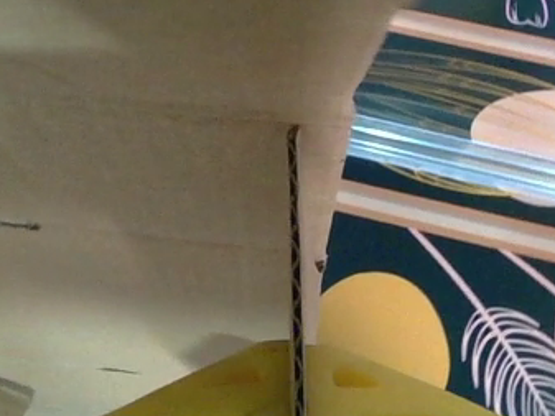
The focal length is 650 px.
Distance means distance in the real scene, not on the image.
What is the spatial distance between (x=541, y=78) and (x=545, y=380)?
368 mm

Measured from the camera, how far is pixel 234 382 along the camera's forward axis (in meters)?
0.081

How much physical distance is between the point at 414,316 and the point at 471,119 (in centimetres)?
24.9

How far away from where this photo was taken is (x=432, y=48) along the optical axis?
637mm

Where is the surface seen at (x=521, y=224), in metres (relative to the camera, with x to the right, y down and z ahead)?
(0.311, 0.020, 0.836)

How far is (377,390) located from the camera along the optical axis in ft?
0.257

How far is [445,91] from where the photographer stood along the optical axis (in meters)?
0.717

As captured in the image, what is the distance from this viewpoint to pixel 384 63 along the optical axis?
69.0cm

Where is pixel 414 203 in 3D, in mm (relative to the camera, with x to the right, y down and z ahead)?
(177, -8, 846)

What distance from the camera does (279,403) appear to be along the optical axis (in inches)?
2.97

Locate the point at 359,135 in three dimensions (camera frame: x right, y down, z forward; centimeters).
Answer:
(10.7, -9.5, 84.4)

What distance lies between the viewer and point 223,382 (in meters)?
0.081

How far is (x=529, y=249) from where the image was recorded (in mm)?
828

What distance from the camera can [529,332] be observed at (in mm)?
804

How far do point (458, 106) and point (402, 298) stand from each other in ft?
0.808

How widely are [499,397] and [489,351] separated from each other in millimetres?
52
